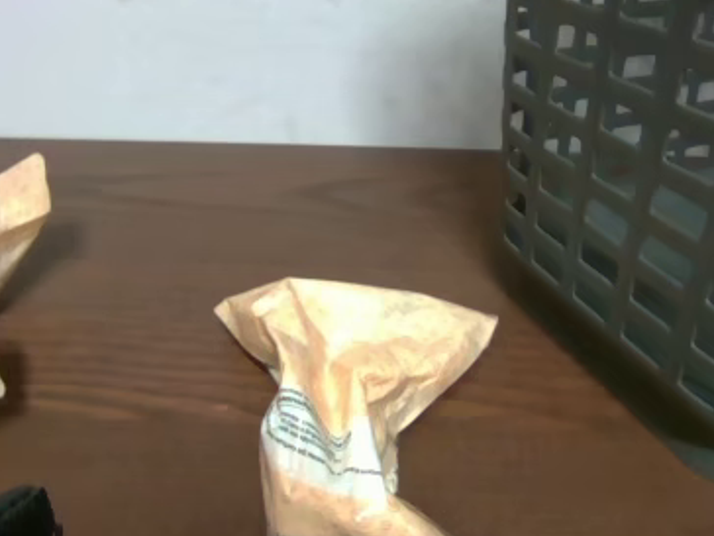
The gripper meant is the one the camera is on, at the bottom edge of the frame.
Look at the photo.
distance camera the tan packet at pixel (363, 348)
No need to be exact.
I'd estimate 30cm.
Follow the gripper's pointing line: does it get within 5cm of the tan packet at pixel (363, 348)?
no
